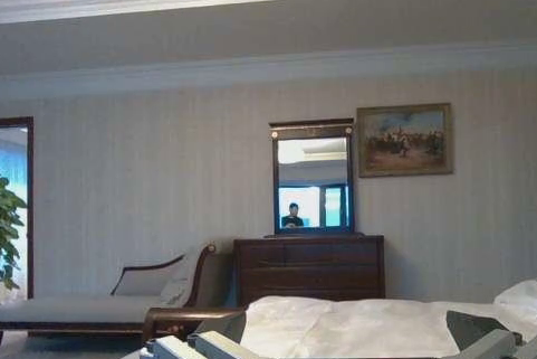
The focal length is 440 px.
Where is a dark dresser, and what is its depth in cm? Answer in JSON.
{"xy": [339, 268], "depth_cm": 328.5}
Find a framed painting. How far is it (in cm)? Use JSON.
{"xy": [404, 140], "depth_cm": 374.5}
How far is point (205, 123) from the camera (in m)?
3.936
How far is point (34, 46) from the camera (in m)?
3.474
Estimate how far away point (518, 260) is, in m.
3.612
